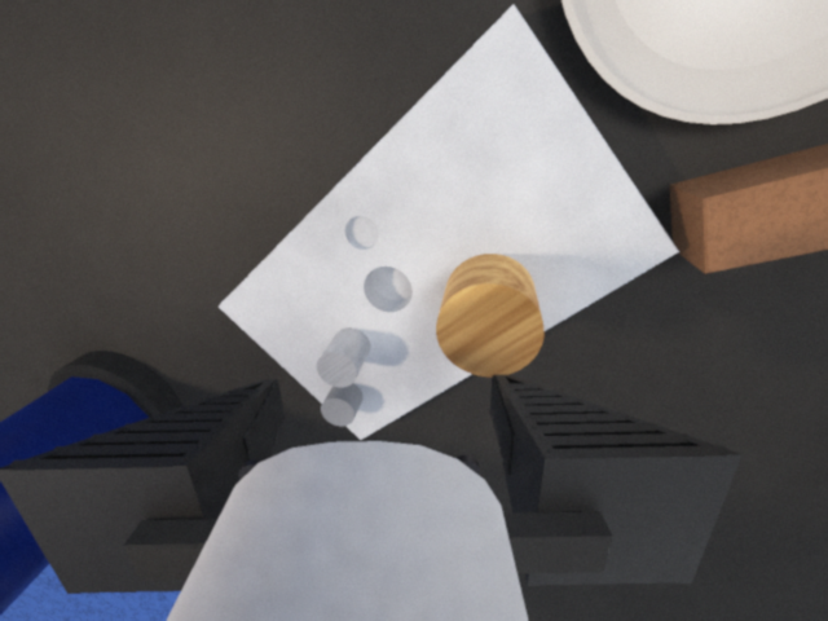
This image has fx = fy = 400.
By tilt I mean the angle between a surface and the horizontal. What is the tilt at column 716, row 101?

30°

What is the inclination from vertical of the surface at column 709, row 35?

90°

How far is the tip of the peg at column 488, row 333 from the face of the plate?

0.03 m

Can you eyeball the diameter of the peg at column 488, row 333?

0.04 m

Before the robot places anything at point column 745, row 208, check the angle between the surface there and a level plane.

0°

